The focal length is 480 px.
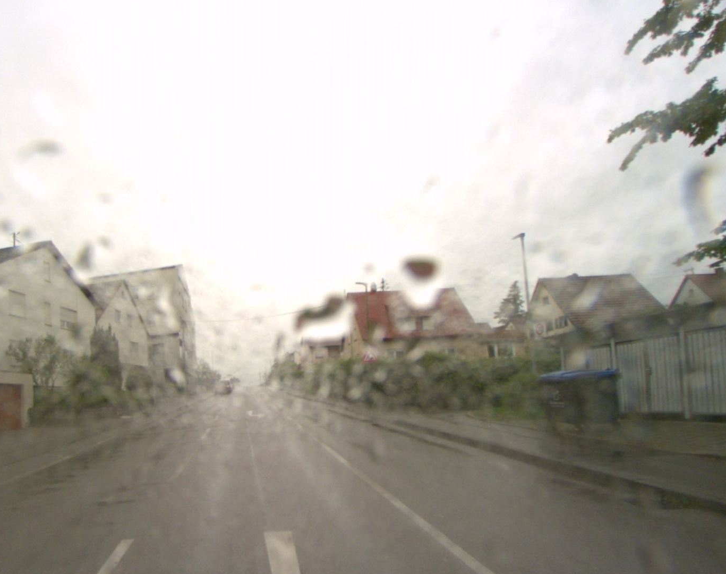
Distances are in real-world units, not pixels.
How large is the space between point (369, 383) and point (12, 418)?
56.9ft

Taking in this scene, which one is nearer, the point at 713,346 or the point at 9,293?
the point at 713,346

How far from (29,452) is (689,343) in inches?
596

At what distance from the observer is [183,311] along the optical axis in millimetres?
59992

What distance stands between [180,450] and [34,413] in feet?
46.8

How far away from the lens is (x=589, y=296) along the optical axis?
5305 cm

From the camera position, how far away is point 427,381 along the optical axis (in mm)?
22546

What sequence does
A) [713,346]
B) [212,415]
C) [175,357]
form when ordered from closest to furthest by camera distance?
[713,346], [212,415], [175,357]

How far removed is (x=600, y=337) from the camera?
539 inches

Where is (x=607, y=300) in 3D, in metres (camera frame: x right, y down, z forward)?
(21.75, 1.89, 52.81)

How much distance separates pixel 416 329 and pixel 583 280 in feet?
62.8

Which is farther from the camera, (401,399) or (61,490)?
(401,399)

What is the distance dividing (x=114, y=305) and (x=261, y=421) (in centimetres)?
3108

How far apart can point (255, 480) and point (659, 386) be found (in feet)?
29.7

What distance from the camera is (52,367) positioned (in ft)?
71.7

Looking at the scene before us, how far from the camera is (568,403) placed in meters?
11.0

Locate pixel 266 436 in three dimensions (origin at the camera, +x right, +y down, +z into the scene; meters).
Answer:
(-2.81, 4.30, 13.49)

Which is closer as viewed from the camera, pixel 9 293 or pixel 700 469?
pixel 700 469

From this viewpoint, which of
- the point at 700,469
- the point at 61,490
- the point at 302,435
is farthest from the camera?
the point at 302,435

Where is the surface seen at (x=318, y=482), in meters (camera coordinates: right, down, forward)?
(-0.70, 3.08, 7.40)

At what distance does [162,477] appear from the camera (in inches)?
307

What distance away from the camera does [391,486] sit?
7.17 m

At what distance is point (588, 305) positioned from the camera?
51754 mm
